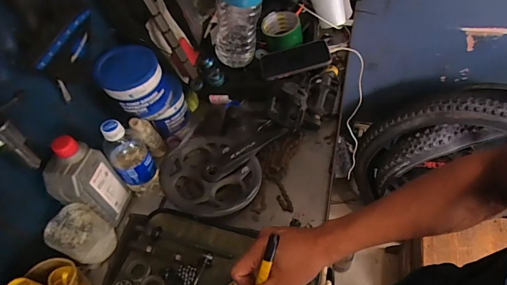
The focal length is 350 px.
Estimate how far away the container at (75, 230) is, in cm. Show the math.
Edges: (55, 215), (108, 258)
Physical size ≈ 10.9 cm
Apparent size = √((108 - 55)² + (258 - 215)²) = 68 px
Distance = focal length × physical size / apparent size = 350 × 10.9 / 68 = 56.1 cm
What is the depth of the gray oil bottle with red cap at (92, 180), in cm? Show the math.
Edges: (48, 161), (129, 201)
Physical size ≈ 14.7 cm
Apparent size = √((129 - 48)² + (201 - 161)²) = 90 px
Distance = focal length × physical size / apparent size = 350 × 14.7 / 90 = 57.2 cm
